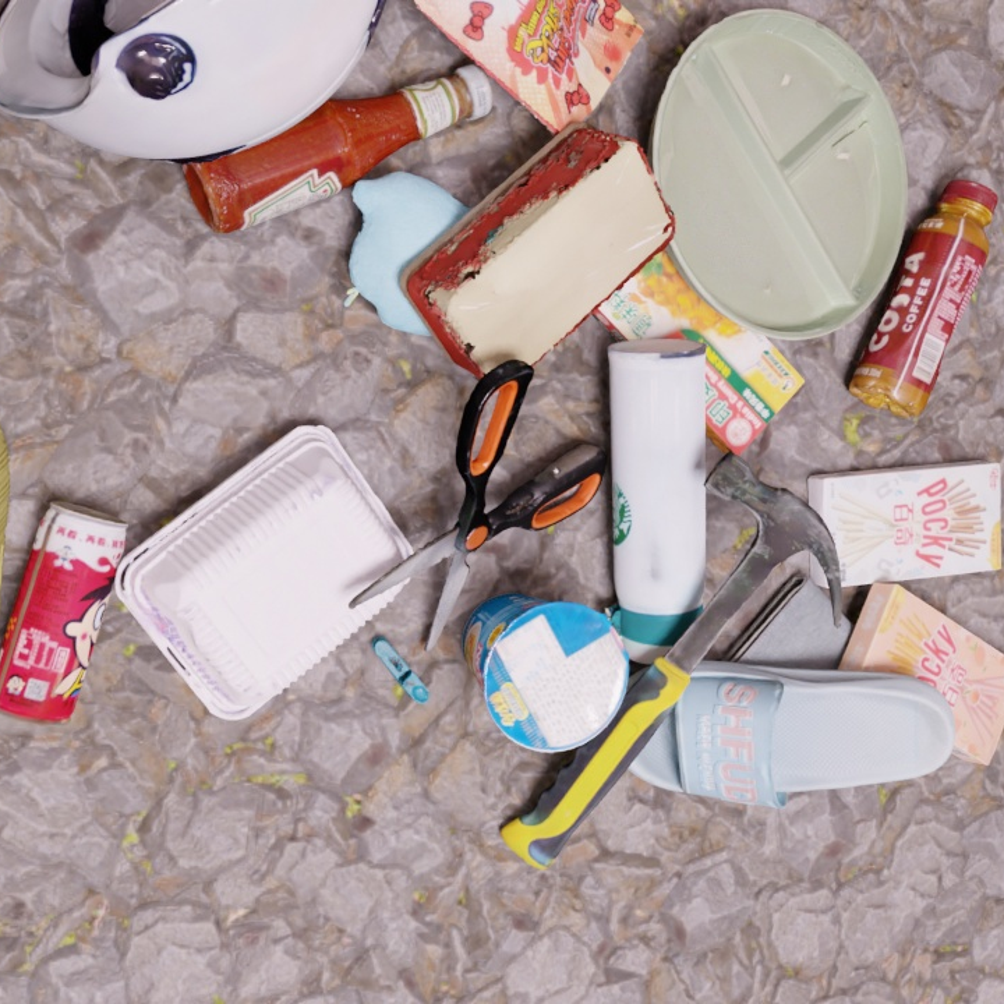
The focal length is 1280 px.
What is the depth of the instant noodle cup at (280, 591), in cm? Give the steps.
Edge pixels: (162, 655), (373, 492)
Actual size across the line of sight ≈ 17.1 cm
Size in the image = √((373 − 162)² + (655 − 492)²) = 267 px
Distance = focal length × actual size / size in the image = 1280 × 17.1 / 267 = 82.0 cm
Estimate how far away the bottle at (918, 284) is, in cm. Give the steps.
Edge pixels: (976, 181), (880, 409)
Actual size across the line of sight ≈ 18.4 cm
Size in the image = √((976 − 880)² + (409 − 181)²) = 247 px
Distance = focal length × actual size / size in the image = 1280 × 18.4 / 247 = 95.4 cm
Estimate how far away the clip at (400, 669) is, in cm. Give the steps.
Edge pixels: (374, 636), (425, 703)
Actual size across the line of sight ≈ 5.8 cm
Size in the image = √((425 − 374)² + (703 − 636)²) = 84 px
Distance = focal length × actual size / size in the image = 1280 × 5.8 / 84 = 88.4 cm
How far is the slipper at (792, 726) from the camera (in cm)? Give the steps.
Edge pixels: (657, 730), (952, 751)
Actual size across the line of sight ≈ 21.1 cm
Size in the image = √((952 − 657)² + (751 − 730)²) = 296 px
Distance = focal length × actual size / size in the image = 1280 × 21.1 / 296 = 91.2 cm
